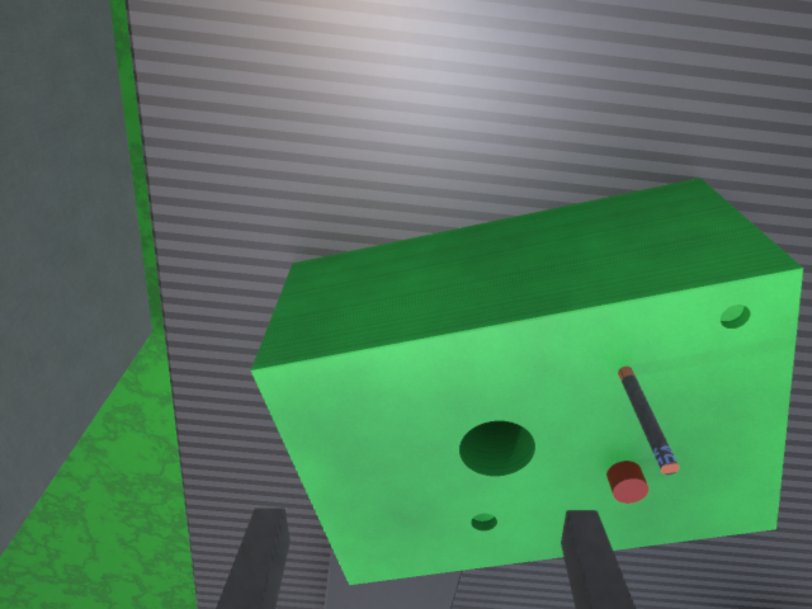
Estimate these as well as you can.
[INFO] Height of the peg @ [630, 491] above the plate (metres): 0.009
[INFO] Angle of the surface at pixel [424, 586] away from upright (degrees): 90
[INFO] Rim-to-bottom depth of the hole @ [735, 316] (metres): 0.004
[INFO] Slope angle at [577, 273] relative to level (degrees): 90
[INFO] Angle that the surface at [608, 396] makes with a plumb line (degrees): 90
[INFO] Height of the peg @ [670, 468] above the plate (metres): 0.042
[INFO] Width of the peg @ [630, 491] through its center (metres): 0.012
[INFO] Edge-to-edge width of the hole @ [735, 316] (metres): 0.009
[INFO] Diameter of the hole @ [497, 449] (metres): 0.027
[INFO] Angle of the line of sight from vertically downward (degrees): 31
